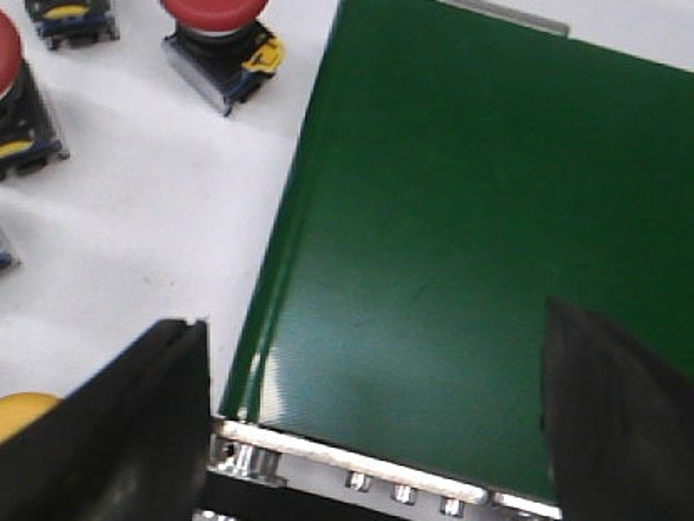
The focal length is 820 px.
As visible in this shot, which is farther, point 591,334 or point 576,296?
point 576,296

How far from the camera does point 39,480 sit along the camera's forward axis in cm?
7.7

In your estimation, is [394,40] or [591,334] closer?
[591,334]

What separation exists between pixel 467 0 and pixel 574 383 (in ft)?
0.627

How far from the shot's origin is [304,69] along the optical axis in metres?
0.335

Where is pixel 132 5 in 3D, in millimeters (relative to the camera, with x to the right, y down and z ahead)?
(-89, -105, 335)

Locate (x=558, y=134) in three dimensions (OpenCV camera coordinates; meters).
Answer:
(0.070, -0.042, 0.267)

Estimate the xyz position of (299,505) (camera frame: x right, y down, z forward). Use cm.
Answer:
(-1.3, 6.7, 23.7)

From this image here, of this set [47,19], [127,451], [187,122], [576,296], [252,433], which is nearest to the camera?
[127,451]

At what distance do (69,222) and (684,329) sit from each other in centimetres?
22.1

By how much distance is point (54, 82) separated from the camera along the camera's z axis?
12.81 inches

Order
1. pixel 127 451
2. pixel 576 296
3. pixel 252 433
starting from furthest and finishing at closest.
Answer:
pixel 576 296, pixel 252 433, pixel 127 451

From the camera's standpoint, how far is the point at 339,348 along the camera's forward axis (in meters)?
0.245

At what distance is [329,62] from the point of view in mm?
268

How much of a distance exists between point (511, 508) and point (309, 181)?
11.3 cm

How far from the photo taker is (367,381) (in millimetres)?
244

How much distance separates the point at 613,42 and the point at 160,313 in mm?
223

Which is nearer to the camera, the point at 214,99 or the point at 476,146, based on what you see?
the point at 476,146

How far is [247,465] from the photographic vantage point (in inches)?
9.22

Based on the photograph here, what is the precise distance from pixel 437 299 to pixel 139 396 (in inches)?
6.48

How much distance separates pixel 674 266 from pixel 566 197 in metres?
0.040

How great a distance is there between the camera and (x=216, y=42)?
27.8 centimetres

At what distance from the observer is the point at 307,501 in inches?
9.37
